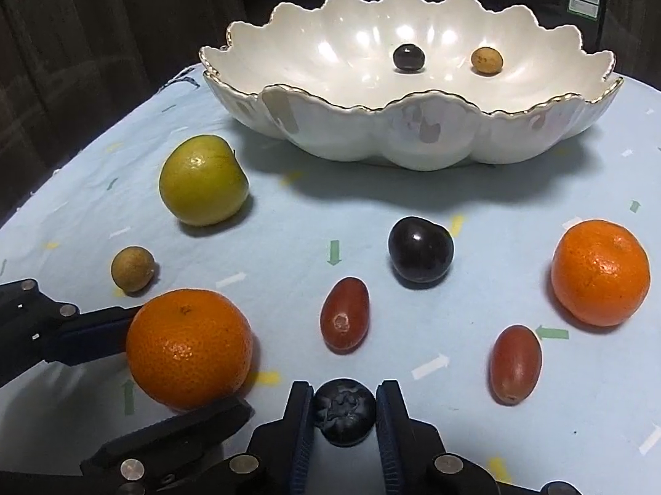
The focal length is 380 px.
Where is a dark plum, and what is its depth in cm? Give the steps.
Position in the image: (420, 249)
Edge pixels: (387, 242), (451, 264)
Span in the image = sqrt((451 - 387)^2 + (264 - 242)^2) = 68 px
Actual span ≈ 2.7 cm
Distance = focal length * actual span / span in the image = 380 * 2.7 / 68 = 15.1 cm
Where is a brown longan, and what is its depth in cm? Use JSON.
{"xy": [487, 59], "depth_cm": 25.9}
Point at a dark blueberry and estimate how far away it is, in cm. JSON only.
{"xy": [343, 411], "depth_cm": 11.2}
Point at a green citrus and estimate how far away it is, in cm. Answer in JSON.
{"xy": [204, 188], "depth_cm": 16.6}
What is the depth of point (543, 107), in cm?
12.7
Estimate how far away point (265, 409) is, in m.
0.129
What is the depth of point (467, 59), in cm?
28.6
